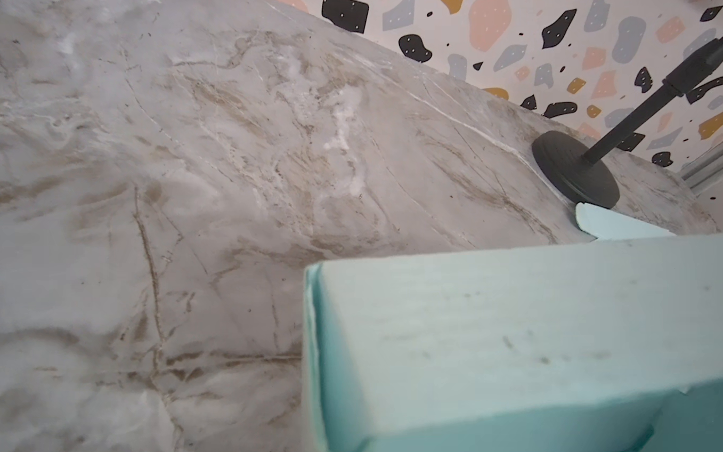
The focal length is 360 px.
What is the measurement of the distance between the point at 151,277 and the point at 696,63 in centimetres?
49.5

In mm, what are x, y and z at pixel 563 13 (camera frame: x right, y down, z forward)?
(239, -235, 509)

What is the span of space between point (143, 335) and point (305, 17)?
0.369m

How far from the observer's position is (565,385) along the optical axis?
55 mm

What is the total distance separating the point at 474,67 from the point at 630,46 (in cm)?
19.9

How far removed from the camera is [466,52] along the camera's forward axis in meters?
0.522

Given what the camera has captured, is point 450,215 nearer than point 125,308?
No

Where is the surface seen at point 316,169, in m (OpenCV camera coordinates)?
(-0.036, -0.038, 0.278)

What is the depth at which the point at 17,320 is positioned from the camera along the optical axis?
13.2cm

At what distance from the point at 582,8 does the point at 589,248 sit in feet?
1.732

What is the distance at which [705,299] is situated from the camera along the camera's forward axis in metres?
0.079

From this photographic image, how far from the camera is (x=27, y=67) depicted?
20.9 centimetres

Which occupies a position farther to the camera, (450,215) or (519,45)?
(519,45)

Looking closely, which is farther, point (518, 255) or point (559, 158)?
point (559, 158)

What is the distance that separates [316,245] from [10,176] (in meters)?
0.167

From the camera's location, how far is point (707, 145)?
69.6 cm

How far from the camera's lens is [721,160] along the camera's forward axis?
695mm

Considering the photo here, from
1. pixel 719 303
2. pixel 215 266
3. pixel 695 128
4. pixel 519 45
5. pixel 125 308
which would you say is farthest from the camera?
pixel 695 128

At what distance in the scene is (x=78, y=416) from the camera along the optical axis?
0.123 metres

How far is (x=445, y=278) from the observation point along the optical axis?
0.073m

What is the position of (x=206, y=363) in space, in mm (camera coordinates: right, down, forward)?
(-74, 62, 158)

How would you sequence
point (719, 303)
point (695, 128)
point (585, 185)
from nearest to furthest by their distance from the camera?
point (719, 303), point (585, 185), point (695, 128)

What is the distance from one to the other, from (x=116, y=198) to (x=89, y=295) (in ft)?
0.187
